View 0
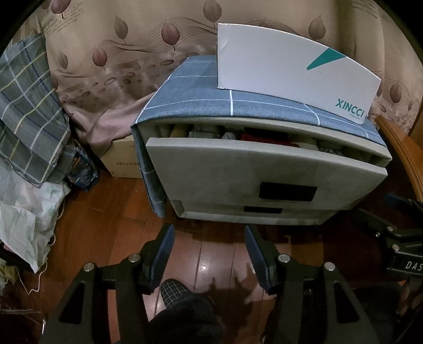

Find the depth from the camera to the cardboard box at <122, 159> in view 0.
roughly 57.9 centimeters

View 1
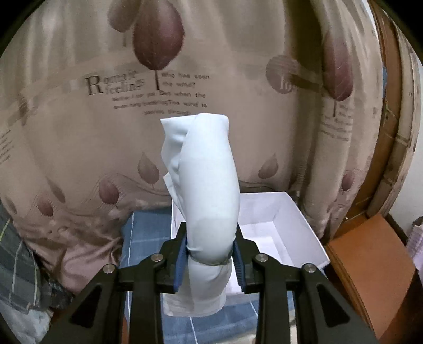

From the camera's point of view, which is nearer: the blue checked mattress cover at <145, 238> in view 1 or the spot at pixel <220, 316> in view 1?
the spot at pixel <220, 316> in view 1

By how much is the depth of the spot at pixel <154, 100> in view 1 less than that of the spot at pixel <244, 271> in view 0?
23.3 centimeters

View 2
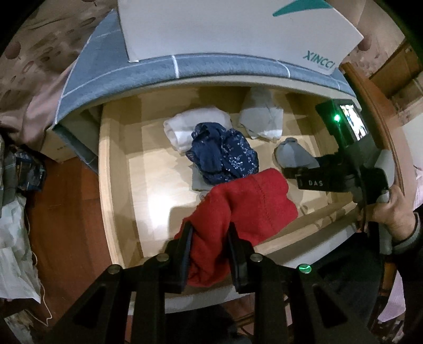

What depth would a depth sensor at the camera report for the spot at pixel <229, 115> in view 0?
roughly 18.4 centimeters

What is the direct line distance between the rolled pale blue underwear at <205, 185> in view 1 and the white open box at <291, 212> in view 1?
roughly 34.5 centimeters

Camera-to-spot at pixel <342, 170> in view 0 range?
roughly 18.6 centimeters

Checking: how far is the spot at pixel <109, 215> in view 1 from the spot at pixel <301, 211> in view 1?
roughly 58.5 centimeters

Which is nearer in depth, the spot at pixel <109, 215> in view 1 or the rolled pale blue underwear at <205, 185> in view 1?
the rolled pale blue underwear at <205, 185> in view 1

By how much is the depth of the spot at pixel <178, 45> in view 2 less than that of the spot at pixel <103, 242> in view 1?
36.7 centimeters

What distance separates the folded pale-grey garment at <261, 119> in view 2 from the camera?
roughly 25.5 centimeters

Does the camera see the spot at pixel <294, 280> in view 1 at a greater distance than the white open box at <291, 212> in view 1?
no

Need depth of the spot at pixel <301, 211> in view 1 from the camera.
roughly 43.6 centimeters

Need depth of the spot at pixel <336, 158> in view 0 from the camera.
roughly 18.1 centimeters

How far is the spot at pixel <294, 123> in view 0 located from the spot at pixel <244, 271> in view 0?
roughly 47.2 centimeters

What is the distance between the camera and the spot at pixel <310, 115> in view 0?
roughly 18.5 centimeters

